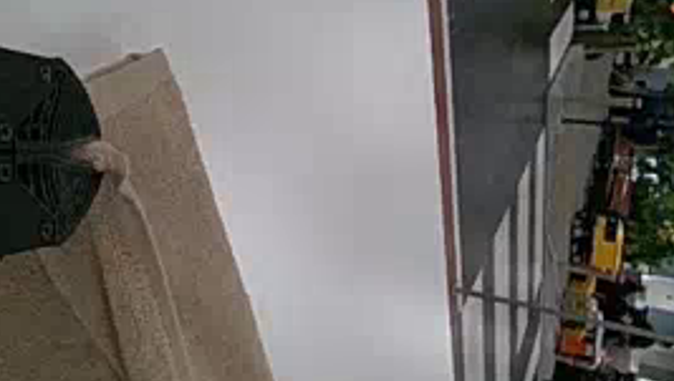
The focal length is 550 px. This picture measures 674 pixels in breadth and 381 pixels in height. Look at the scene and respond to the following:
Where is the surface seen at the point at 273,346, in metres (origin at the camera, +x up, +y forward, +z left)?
(-0.127, 0.452, 0.053)

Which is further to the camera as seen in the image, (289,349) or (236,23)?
(289,349)

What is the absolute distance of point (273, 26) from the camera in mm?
384

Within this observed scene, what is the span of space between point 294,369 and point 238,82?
0.26 metres

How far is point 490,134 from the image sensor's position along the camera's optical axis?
443.4 cm

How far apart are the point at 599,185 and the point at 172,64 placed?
11.44m

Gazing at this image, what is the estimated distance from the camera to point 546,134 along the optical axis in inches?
260.32

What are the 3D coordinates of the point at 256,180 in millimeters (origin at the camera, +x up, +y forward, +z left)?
(8, 395, 60)

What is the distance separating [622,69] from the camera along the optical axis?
389.32 inches

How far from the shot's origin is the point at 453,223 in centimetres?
376.5

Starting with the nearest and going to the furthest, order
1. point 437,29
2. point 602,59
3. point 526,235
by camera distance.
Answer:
point 437,29 → point 526,235 → point 602,59

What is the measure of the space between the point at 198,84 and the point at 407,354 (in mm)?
498

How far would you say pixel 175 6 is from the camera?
302 millimetres

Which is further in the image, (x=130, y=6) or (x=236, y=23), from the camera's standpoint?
(x=236, y=23)

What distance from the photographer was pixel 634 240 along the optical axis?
10072 millimetres

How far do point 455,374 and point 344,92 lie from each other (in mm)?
4142

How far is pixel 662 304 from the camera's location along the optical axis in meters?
10.78

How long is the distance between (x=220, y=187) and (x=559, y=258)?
869.8 cm

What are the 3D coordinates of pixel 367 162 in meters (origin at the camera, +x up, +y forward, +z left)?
(0.028, 0.542, -0.028)

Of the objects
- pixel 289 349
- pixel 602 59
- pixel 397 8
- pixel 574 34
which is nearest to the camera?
pixel 289 349

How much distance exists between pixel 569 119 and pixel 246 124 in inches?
298.13

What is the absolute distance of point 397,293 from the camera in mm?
658

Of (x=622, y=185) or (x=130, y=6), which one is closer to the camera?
(x=130, y=6)
